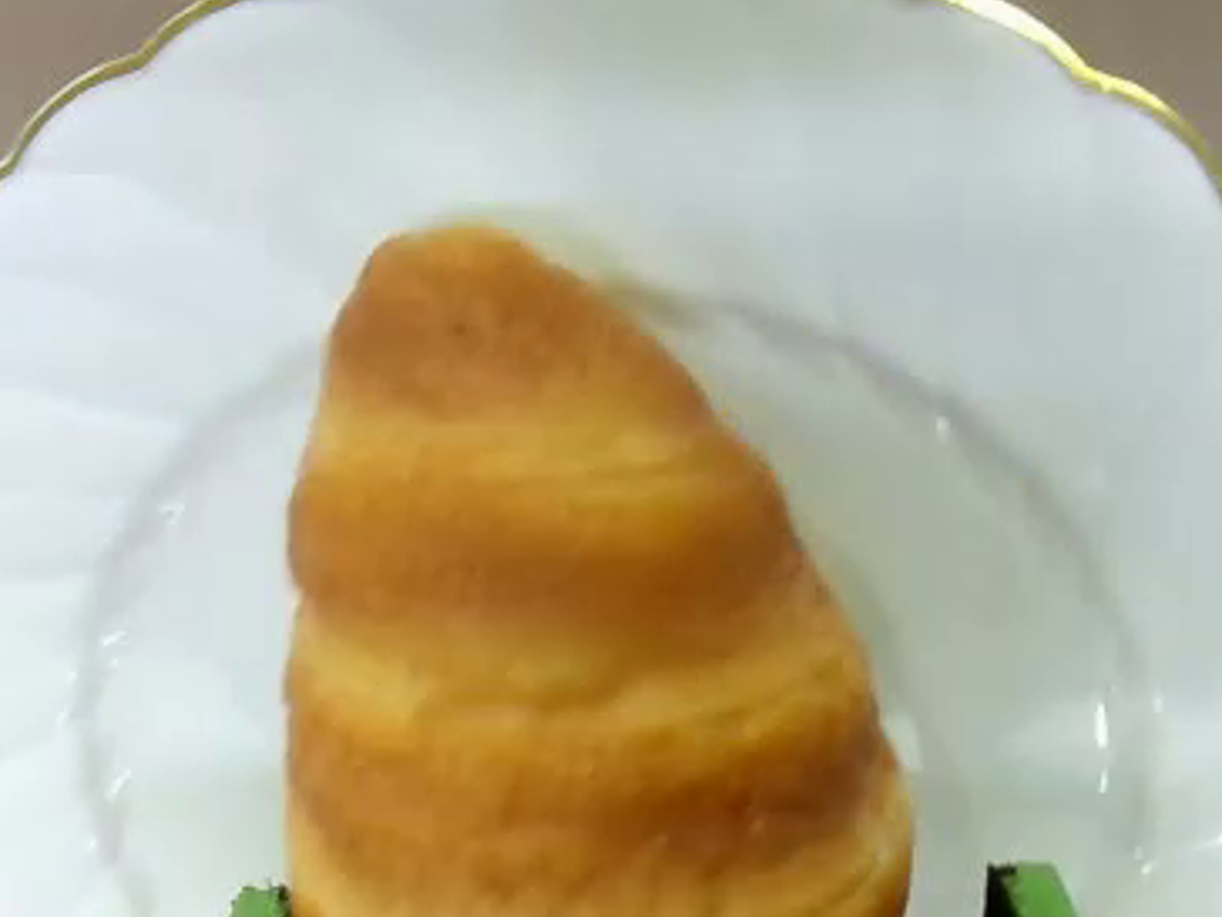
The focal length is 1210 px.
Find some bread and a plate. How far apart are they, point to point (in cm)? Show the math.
Bread: at (582, 720), depth ≈ 10.7 cm
Plate: at (21, 250), depth ≈ 12.3 cm
Difference across the image ≈ 8.0 cm
Depth difference = 12.3 − 10.7 = 1.6 cm
Total distance = √(difference across the image² + depth difference²) = √(8.0² + 1.6²) = 8.2 cm
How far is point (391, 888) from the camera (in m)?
0.113
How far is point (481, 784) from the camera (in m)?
0.108
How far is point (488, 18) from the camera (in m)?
0.109
